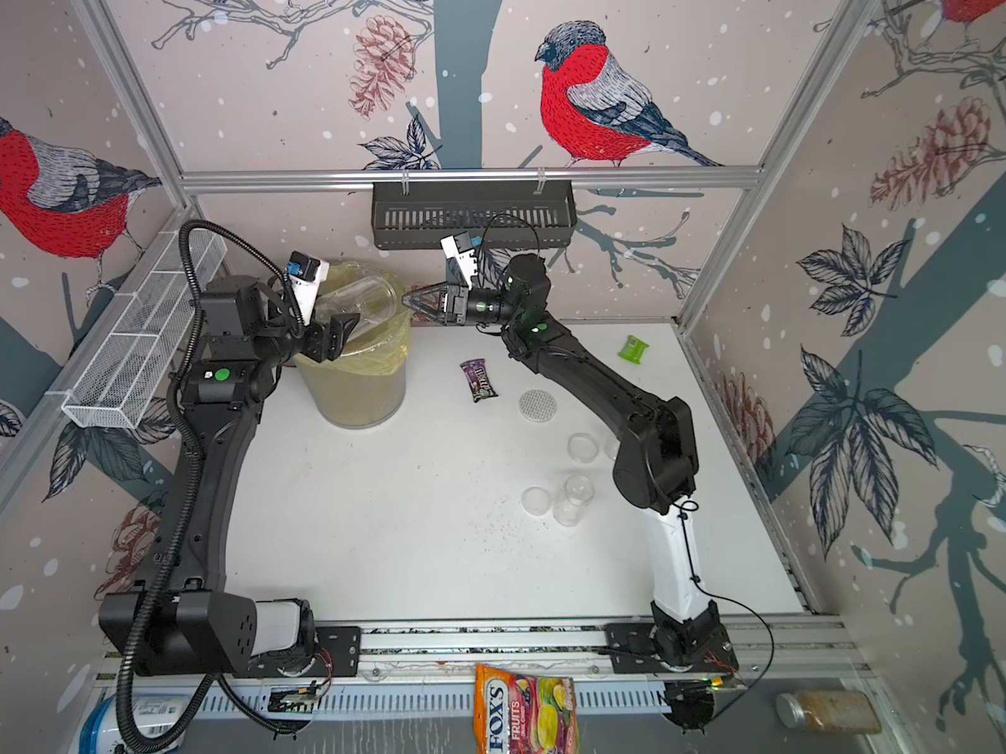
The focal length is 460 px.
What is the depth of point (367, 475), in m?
0.957
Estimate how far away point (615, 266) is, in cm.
115.4
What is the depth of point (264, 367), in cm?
53.4
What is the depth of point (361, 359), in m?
0.810
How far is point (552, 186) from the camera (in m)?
0.932
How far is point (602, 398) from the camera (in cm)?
60.9
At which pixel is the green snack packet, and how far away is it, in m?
(632, 350), 1.158 m
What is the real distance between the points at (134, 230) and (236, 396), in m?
0.565
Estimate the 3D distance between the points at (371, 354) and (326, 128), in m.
0.469
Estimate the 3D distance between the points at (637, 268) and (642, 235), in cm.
9.6
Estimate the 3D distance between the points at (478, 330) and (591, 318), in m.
0.624
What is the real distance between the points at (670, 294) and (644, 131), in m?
0.464
